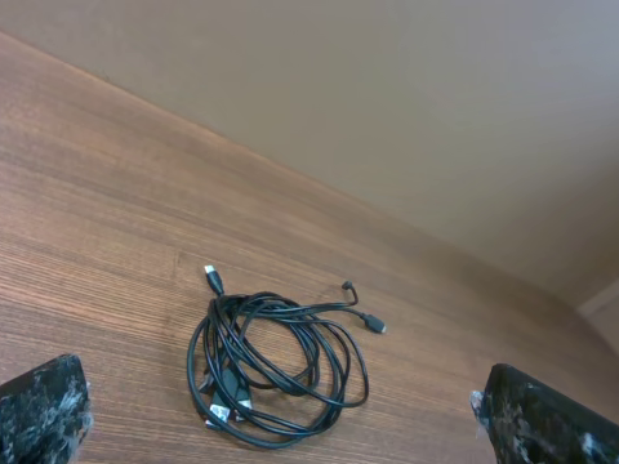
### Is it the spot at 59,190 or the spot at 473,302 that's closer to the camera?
The spot at 59,190

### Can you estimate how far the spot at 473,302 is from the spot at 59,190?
Approximately 58.1 cm

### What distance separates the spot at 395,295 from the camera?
Approximately 52.9 cm

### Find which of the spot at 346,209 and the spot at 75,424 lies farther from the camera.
The spot at 346,209

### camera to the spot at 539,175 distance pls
Approximately 73.8 cm

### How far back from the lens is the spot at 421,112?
Approximately 62.9 cm

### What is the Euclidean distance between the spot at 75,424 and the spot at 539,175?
Approximately 80.1 cm

